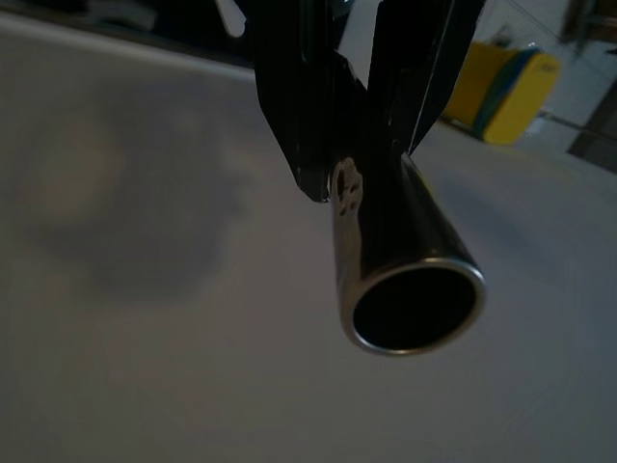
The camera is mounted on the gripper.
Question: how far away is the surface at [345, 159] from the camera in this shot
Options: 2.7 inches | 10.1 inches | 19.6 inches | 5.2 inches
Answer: 2.7 inches

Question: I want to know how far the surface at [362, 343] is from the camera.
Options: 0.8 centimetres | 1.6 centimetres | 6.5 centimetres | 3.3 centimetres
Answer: 6.5 centimetres

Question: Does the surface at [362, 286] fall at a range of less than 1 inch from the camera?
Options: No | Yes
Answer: No

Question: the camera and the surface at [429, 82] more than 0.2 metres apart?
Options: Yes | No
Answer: No

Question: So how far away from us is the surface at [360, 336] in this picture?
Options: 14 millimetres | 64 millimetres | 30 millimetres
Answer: 64 millimetres

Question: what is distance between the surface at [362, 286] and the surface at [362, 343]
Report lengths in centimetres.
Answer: 1.2 centimetres

